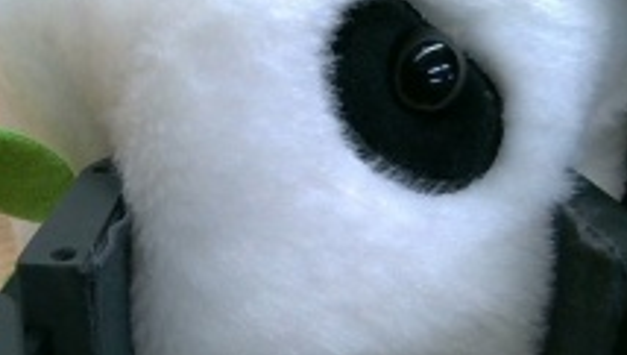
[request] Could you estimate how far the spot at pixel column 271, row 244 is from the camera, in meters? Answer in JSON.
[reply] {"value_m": 0.075}
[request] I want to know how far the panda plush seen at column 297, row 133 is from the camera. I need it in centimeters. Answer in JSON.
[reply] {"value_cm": 7.3}
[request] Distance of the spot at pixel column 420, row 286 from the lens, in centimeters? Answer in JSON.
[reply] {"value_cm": 7.7}
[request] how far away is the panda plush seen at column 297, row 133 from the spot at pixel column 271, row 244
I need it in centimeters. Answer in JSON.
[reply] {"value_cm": 1.3}
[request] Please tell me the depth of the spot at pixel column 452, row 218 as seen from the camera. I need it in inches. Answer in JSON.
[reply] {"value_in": 3.1}
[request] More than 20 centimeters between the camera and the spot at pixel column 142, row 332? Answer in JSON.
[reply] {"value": false}
